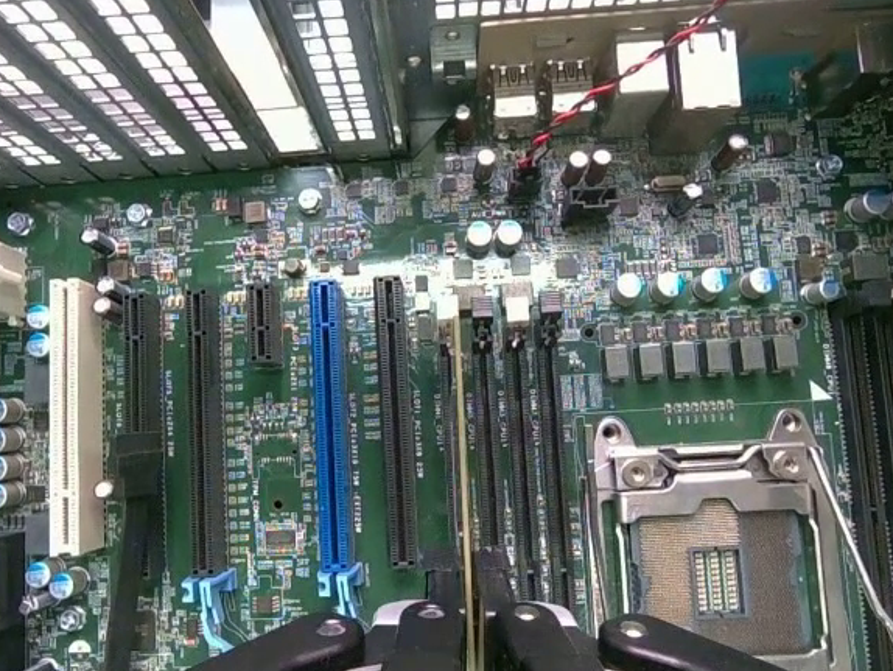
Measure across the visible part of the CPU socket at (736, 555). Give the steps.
Actual size ≈ 7.7 cm
Edges: (588, 562), (840, 551)
Apparent size = sqrt((840 - 588)^2 + (562 - 551)^2) = 252 px
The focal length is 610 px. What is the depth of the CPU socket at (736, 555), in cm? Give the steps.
Depth = focal length * actual size / apparent size = 610 * 7.7 / 252 = 18.6 cm
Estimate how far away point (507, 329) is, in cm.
19.0
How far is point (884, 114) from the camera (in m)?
0.201
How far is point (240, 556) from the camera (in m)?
0.196
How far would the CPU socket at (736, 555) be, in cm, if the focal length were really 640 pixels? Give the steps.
Depth = focal length * actual size / apparent size = 640 * 7.7 / 252 = 19.6 cm
